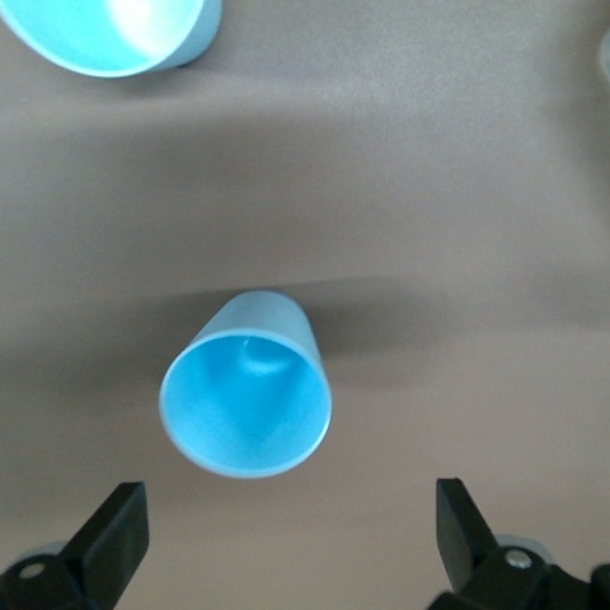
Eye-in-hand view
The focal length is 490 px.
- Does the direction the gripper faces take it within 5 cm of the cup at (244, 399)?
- yes
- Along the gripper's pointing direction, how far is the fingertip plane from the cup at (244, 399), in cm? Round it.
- 12 cm
